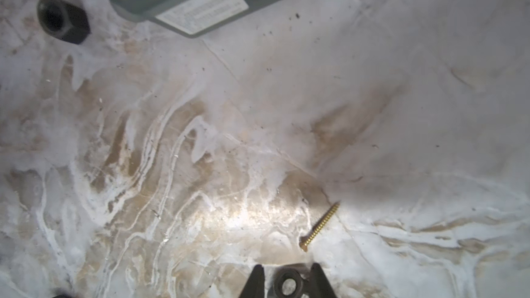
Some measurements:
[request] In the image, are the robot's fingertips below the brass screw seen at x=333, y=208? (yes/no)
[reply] yes
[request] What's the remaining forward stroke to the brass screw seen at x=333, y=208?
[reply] around 4.5 cm
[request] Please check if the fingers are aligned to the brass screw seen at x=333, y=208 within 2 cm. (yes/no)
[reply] no
